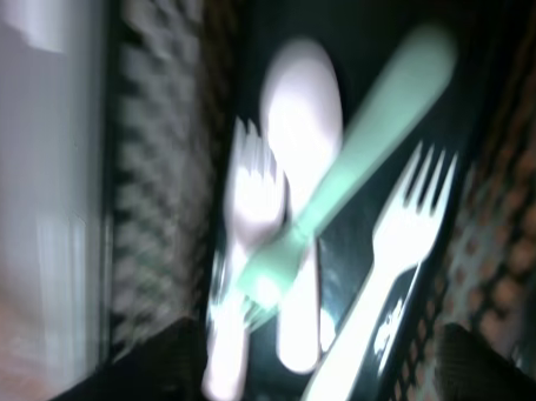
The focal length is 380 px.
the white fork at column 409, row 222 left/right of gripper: Right
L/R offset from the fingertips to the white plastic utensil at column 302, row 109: 8 millimetres to the left
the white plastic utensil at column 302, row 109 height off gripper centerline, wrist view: 41 millimetres up
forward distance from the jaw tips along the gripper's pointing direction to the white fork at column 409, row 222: 90 millimetres
